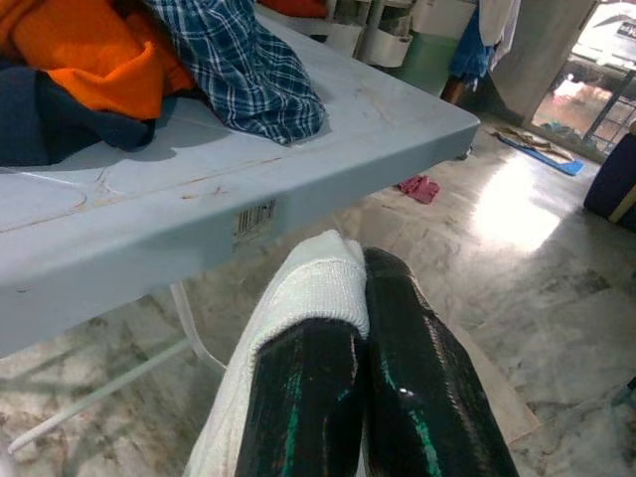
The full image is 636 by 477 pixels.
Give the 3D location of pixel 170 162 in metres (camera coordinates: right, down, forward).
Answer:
(-0.092, -0.046, 0.247)

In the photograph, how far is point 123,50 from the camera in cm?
23.2

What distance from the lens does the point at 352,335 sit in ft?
0.205

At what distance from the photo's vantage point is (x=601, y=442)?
3.482 feet

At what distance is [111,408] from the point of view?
2.725ft

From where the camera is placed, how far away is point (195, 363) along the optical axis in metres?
0.949

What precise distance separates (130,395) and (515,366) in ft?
3.407

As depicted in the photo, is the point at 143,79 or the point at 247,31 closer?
the point at 143,79

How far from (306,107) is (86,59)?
0.514 ft

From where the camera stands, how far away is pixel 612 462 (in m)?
1.023

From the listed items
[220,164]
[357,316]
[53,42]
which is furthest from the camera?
[220,164]

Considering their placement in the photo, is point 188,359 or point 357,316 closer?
point 357,316

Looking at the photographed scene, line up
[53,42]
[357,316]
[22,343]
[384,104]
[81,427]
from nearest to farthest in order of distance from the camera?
[357,316], [22,343], [53,42], [384,104], [81,427]

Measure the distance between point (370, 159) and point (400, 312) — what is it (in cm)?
27.5

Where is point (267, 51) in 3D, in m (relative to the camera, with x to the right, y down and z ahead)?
(-0.052, -0.182, 0.395)

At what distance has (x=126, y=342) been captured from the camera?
3.119 ft

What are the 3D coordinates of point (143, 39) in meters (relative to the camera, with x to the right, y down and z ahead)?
(-0.108, -0.121, 0.248)

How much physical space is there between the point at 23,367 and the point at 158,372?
0.269 m

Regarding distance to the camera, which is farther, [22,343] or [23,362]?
[23,362]

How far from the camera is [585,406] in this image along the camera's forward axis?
1.146 meters

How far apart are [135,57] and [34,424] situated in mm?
840

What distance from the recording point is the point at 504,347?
1.251 metres

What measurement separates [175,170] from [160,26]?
0.306ft
